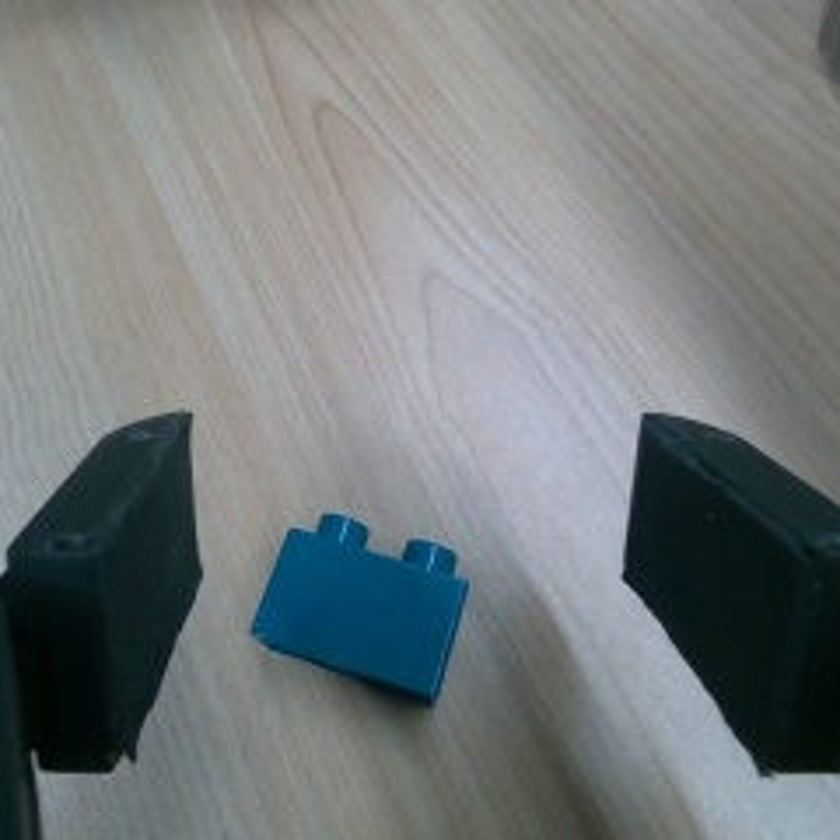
open gripper how much for the blue brick at pixel (362, 607)? Use a full sentence. Edge to edge, the blue brick at pixel (362, 607) spans 0.8 inches.
What's the span of the blue brick at pixel (362, 607) along its longest direction? Use a full sentence. The longest side of the blue brick at pixel (362, 607) is approximately 1.2 inches.
The blue brick at pixel (362, 607) or the table at pixel (348, 225), farther from camera? Use a full sentence. For the blue brick at pixel (362, 607) versus the table at pixel (348, 225), the deeper object is the table.
